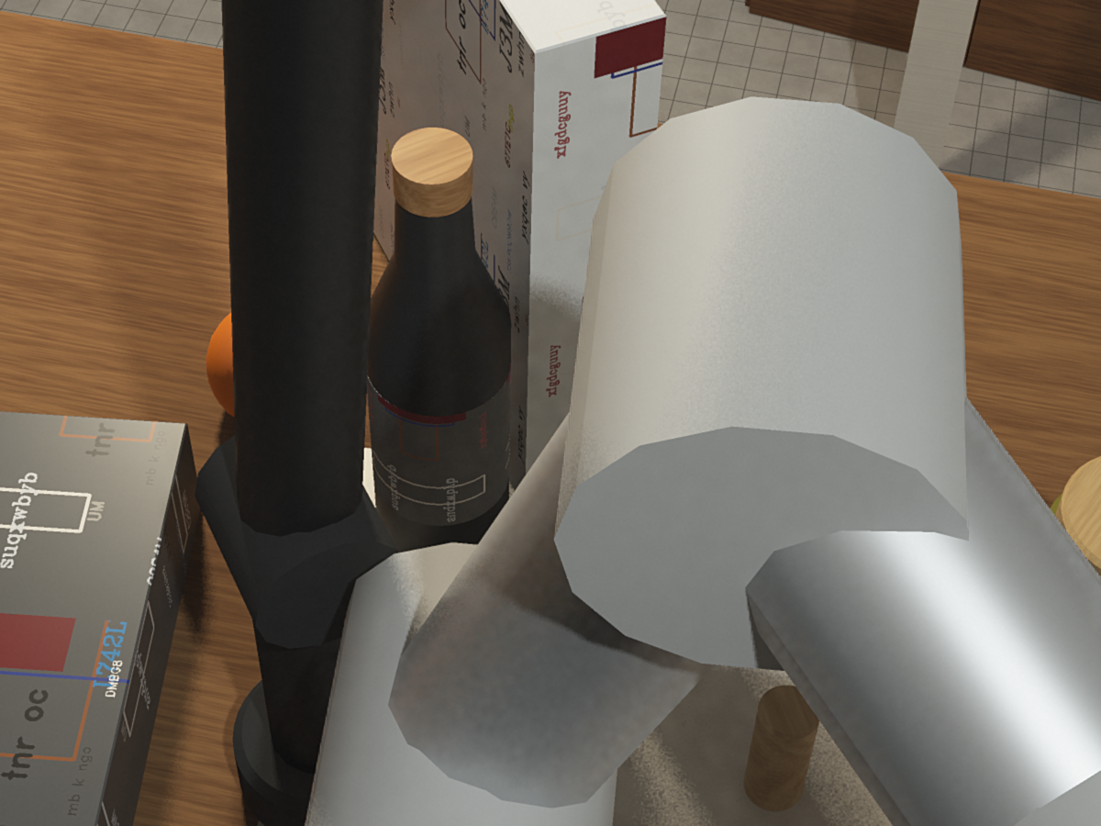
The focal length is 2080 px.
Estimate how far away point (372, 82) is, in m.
0.567
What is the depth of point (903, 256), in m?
0.491
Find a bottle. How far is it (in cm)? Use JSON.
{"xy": [438, 358], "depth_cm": 81.4}
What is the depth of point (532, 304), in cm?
84.2
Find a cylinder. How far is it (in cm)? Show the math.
Position in the image: (780, 749)
Edge pixels: (751, 742), (811, 754)
Span in the image = sqrt((811 - 751)^2 + (754 - 742)^2) = 61 px
Actual span: about 2.4 cm
Distance from the camera = focal length * actual span / span in the image = 2080 * 2.4 / 61 = 81.8 cm
